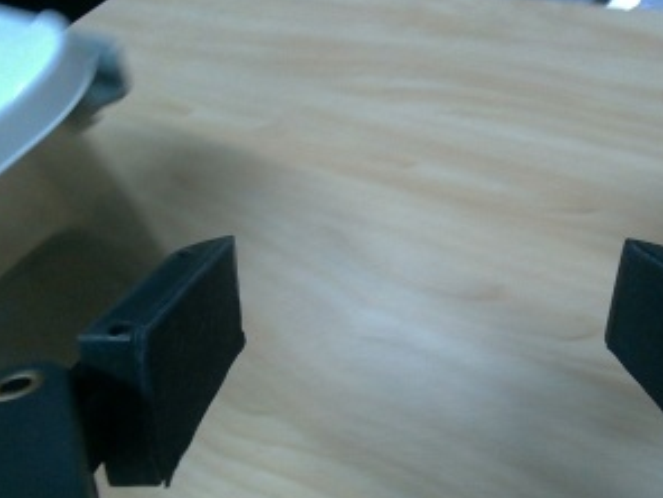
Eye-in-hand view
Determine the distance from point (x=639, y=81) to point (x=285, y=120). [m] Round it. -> About 0.22 m.
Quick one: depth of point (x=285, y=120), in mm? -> It's about 328 mm away.
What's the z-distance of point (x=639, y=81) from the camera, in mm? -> 274 mm or so.
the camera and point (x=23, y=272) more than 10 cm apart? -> yes
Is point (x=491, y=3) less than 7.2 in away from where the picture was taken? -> no
